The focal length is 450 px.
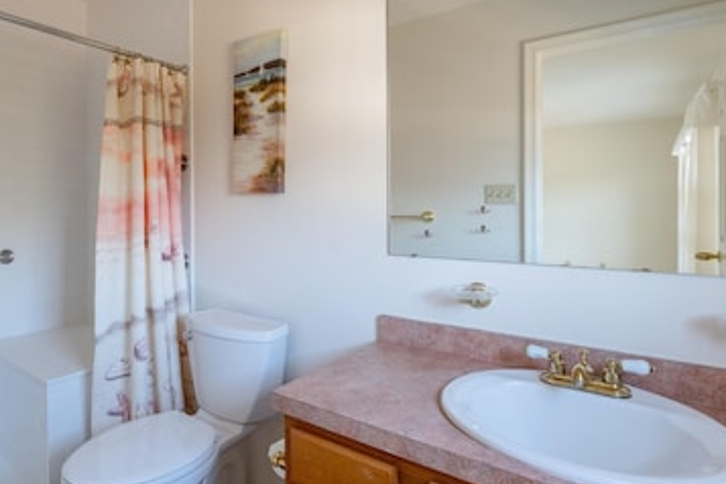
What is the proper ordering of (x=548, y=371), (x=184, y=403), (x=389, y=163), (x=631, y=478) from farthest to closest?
(x=184, y=403) > (x=389, y=163) > (x=548, y=371) > (x=631, y=478)

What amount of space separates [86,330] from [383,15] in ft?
7.01

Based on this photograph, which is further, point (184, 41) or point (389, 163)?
point (184, 41)

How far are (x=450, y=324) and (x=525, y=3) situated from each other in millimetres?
913

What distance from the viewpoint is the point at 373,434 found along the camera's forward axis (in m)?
0.92

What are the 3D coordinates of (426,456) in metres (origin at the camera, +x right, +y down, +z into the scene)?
(0.09, 0.38, 0.88)

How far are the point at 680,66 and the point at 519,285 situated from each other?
0.61 meters

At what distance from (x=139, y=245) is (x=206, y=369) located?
565 millimetres

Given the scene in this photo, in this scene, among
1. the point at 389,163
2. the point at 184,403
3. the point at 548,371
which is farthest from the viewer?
the point at 184,403

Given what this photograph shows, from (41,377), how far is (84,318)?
88cm

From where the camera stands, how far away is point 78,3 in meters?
2.26

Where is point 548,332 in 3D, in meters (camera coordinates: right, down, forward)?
(0.44, 0.23, 1.32)

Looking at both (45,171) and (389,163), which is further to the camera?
(45,171)

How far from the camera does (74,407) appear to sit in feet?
5.29

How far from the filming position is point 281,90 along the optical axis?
165cm

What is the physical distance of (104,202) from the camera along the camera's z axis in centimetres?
159

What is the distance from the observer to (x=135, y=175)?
1648mm

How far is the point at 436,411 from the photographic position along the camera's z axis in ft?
3.30

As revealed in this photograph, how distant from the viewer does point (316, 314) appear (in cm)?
163

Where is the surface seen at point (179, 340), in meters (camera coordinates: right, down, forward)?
(-0.82, 0.43, 1.85)

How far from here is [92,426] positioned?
5.24ft

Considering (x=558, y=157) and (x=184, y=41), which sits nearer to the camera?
(x=558, y=157)

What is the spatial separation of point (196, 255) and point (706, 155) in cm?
168
